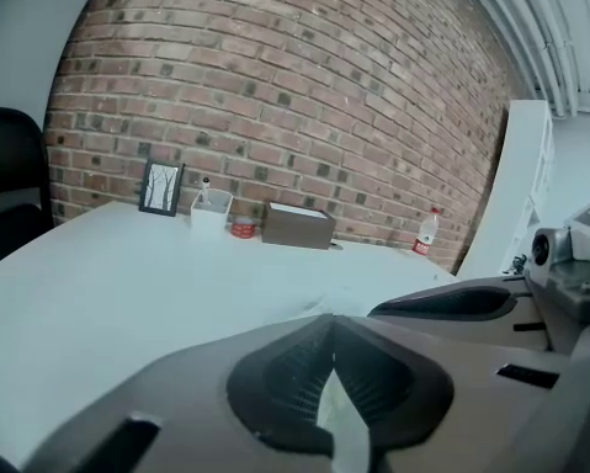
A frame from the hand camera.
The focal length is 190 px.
Distance of pixel column 408, row 223 from the lens? Answer in millimeters.
About 749 mm

Check which of pixel column 437, row 150 and pixel column 322, row 260 is farther from the camera.
Pixel column 437, row 150

If I'm looking through this camera, how far away is pixel column 282, row 246? Answer in millimeters.
About 505 mm

depth of pixel column 341, row 68
Answer in millimeters.
About 450 mm

Looking at this photo, what's the depth of pixel column 285, row 168? Answer in millimeters.
About 556 mm

